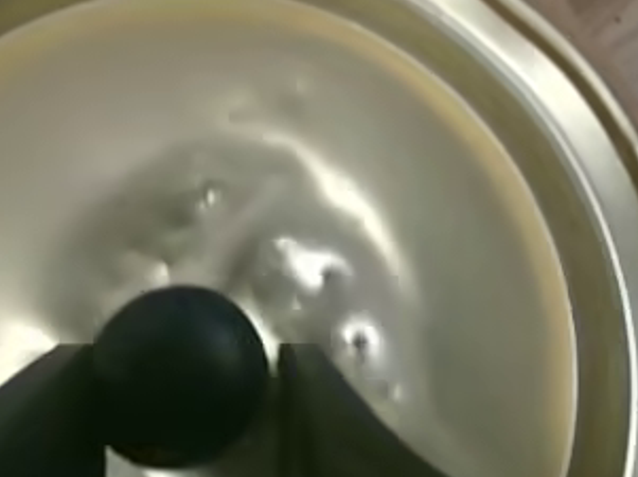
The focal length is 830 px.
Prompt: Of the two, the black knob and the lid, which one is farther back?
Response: The farther one is the lid.

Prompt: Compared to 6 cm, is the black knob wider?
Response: No

